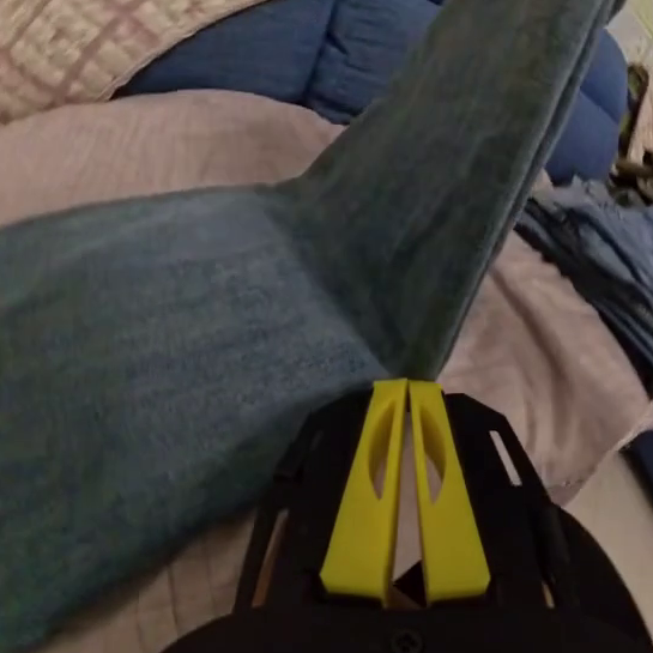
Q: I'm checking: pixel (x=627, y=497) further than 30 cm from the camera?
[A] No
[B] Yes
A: [B]
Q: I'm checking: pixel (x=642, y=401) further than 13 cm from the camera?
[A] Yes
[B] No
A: [A]
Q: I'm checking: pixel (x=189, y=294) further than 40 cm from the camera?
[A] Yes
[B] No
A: [B]
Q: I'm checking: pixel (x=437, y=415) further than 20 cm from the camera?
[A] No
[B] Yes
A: [A]
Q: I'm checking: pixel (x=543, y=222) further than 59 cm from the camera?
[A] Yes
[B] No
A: [B]
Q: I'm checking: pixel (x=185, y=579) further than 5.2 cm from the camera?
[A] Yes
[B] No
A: [A]
